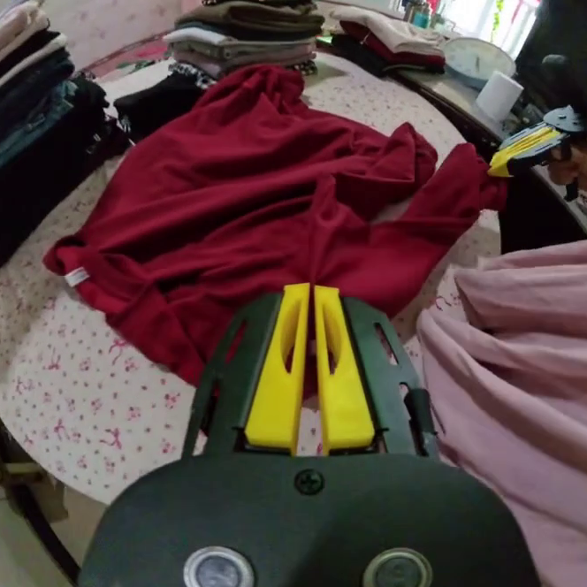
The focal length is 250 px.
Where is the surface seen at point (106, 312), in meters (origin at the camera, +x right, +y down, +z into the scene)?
(-0.200, 0.021, 0.223)

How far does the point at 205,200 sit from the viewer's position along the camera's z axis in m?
0.265

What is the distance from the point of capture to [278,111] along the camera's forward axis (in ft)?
1.140

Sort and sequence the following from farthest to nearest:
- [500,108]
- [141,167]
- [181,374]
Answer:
1. [500,108]
2. [141,167]
3. [181,374]

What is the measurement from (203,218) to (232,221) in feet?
0.106

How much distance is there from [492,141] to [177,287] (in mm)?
731

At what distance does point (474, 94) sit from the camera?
507mm

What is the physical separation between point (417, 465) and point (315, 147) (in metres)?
0.362

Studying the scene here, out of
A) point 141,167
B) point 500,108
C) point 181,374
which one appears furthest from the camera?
point 500,108

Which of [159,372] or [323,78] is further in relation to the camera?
[323,78]

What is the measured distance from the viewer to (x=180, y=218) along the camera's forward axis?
0.833 feet

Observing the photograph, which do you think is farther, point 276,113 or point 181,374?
point 276,113

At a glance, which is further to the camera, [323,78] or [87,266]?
[323,78]

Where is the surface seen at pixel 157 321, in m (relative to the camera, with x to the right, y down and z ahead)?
(-0.131, 0.027, 0.220)

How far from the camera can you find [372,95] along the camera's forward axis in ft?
1.478

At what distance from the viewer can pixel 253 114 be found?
345 millimetres

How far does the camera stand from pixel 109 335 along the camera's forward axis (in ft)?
0.743

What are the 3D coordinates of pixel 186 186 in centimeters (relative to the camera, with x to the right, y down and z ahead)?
(-14.0, -13.8, 29.0)

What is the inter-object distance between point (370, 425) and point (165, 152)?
0.388 m

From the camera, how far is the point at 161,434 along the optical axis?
19.3 cm

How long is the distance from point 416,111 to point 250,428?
65.5cm

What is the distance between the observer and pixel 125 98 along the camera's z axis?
0.967ft

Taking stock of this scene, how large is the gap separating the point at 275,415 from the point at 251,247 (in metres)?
0.207
